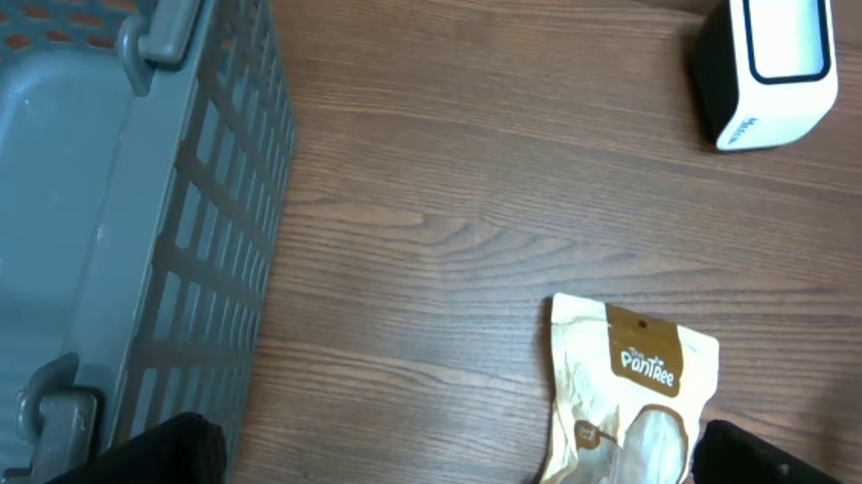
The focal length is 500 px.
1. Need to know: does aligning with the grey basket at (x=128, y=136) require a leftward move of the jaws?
Yes.
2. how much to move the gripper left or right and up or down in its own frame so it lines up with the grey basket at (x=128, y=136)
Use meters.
Left 0.104 m, up 0.041 m.
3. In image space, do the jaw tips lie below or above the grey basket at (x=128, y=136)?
Below.
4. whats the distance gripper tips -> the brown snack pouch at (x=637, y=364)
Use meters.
~0.311 m.
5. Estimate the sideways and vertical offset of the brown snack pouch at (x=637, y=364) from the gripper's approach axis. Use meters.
Right 0.137 m, down 0.157 m.
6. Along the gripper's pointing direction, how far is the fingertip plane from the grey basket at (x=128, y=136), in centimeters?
~8.9 cm.
